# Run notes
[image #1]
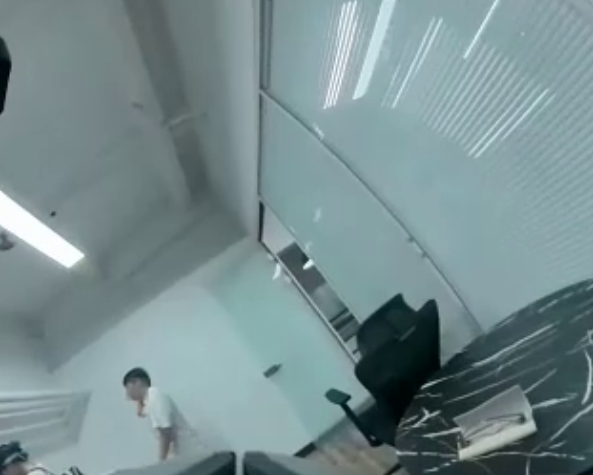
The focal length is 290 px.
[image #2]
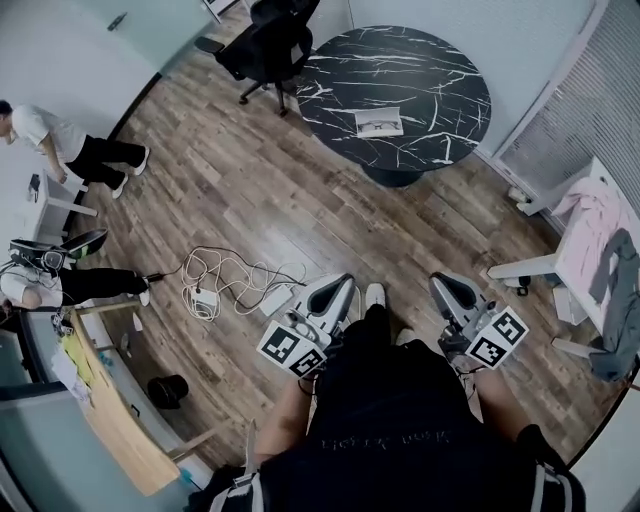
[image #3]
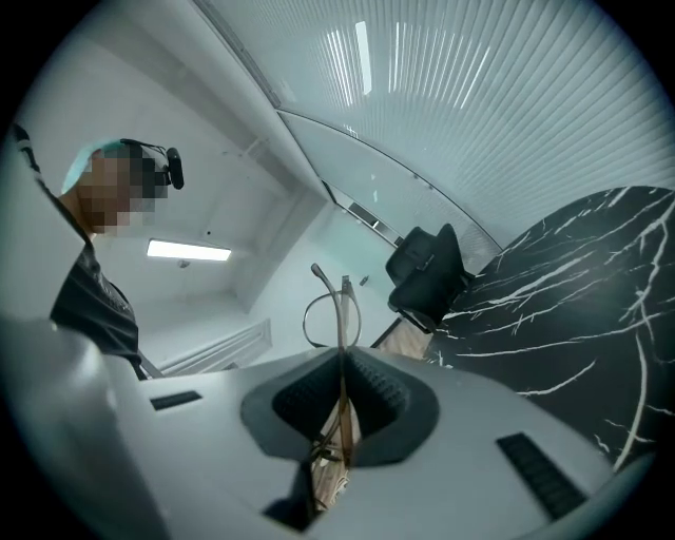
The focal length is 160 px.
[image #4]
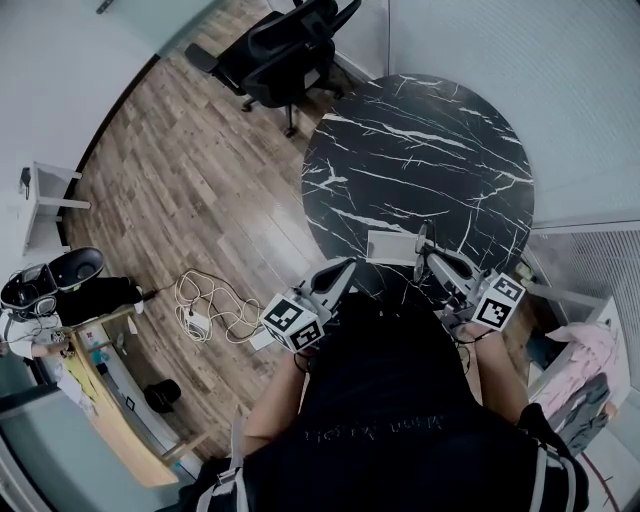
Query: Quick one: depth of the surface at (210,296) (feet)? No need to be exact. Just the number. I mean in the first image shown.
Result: 10
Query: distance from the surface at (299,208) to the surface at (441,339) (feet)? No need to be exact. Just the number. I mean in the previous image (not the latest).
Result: 11
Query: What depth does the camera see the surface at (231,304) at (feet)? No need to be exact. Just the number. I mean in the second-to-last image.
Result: 10
